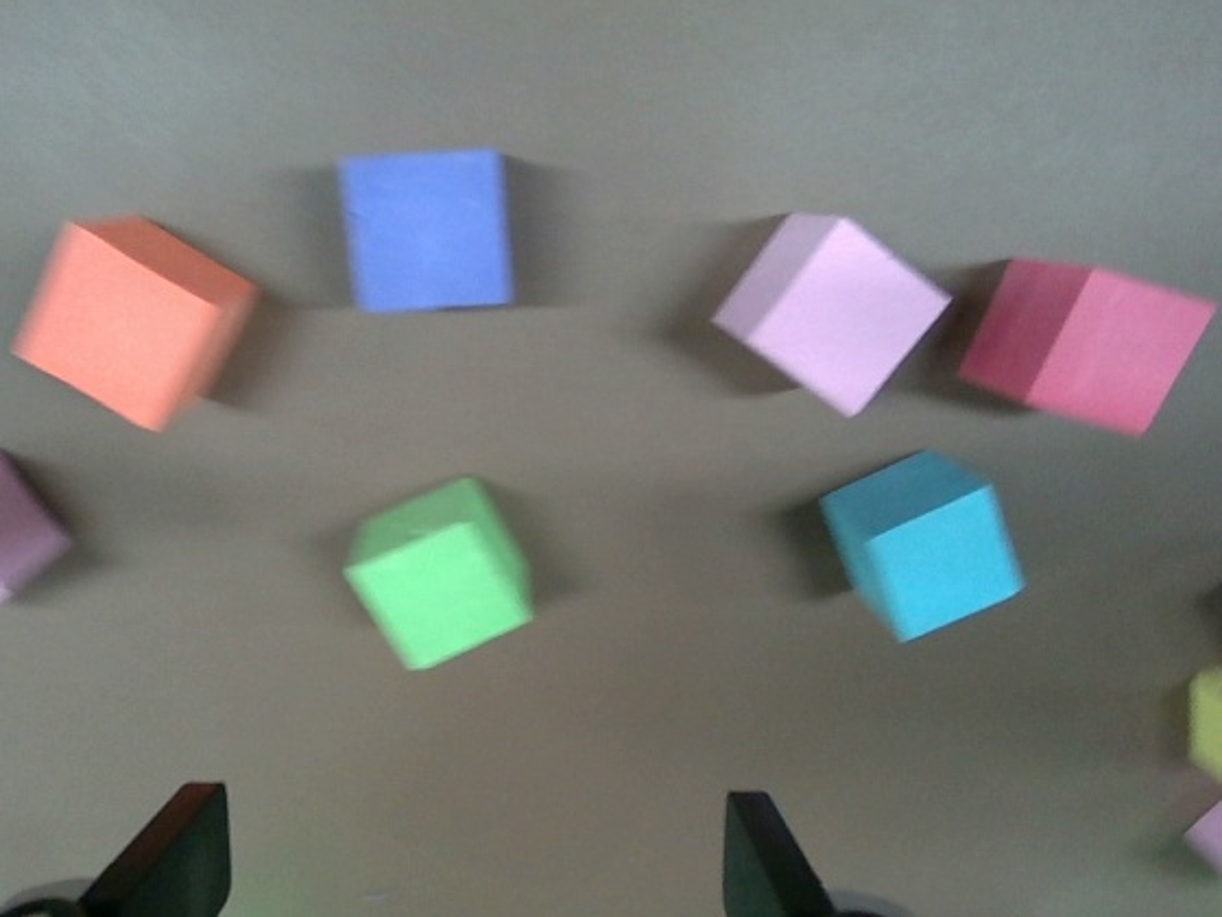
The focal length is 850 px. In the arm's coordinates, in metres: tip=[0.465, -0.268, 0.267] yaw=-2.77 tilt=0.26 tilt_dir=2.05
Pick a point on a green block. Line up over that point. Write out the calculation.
Green block: pixel (441, 570)
Spot straight below the gripper: (491, 448)
Offset right in the image ≈ -0.023 m
Offset up in the image ≈ -0.040 m
Image right, in the arm's axes = (cos(yaw), sin(yaw)) = (cos(-2.77), sin(-2.77)) = (-0.932, -0.363)
Image up, in the arm's axes = (-sin(yaw), cos(yaw)) = (0.363, -0.932)
Move = offset right × image right + offset up × image up = -0.023 × (-0.932, -0.363) + (-0.040) × (0.363, -0.932) = (0.007, 0.046) m
Target = tip + move = (0.465, -0.268) + (0.007, 0.046) = (0.472, -0.222) m
Distance to move = √(0.007² + 0.046²) = 0.047 m
Lined up before moving (within 0.02 m)? 0.047 ≥ 0.02, so no
